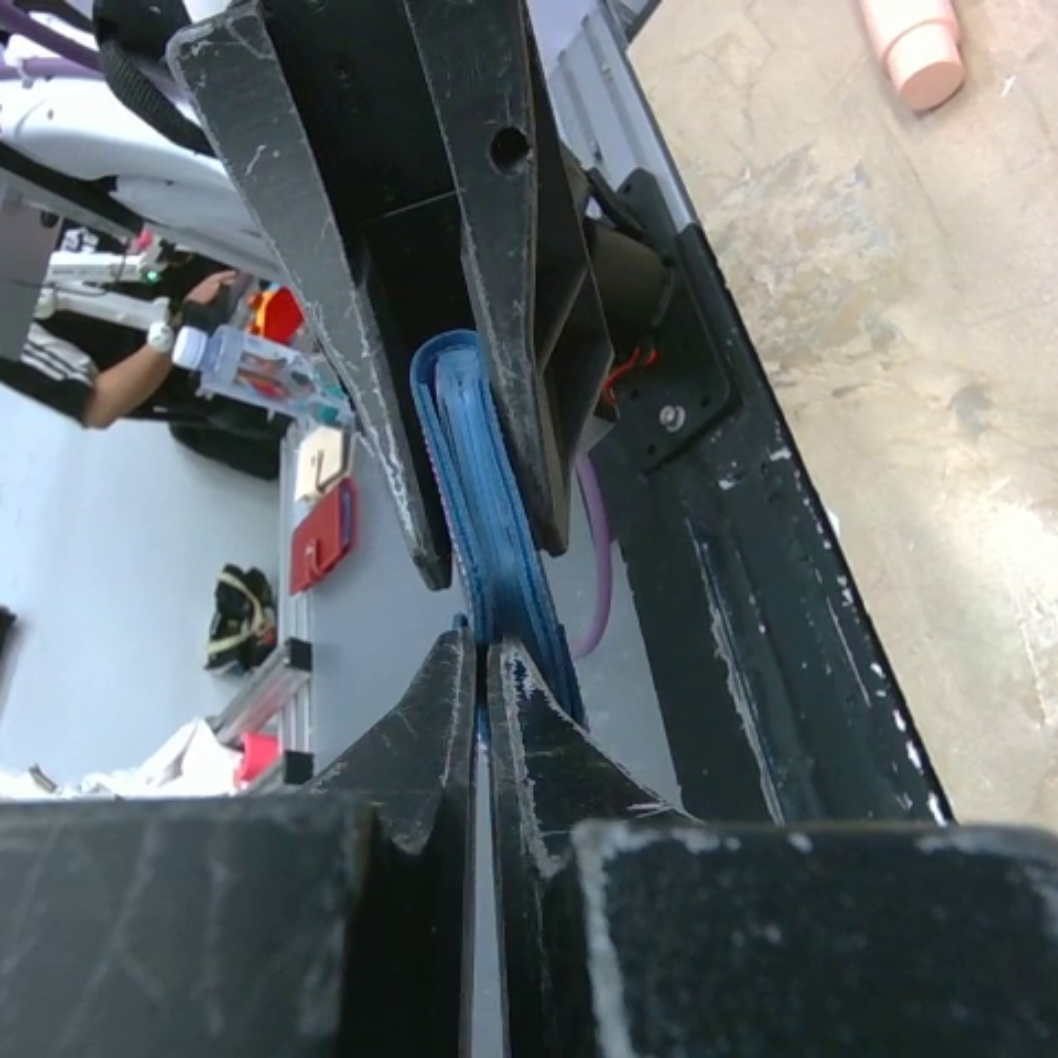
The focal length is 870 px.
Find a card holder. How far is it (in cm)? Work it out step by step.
Location: (488, 497)
Endpoints: (453, 544), (527, 523)
Apparent span = √((527 - 453)² + (544 - 523)²) = 77 px
Real span ≈ 1.4 cm
Depth = focal length · real span / apparent span = 870 · 1.4 / 77 = 15.8 cm
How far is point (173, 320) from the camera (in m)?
1.612
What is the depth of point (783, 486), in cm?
38.7
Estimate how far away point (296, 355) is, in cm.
75.2
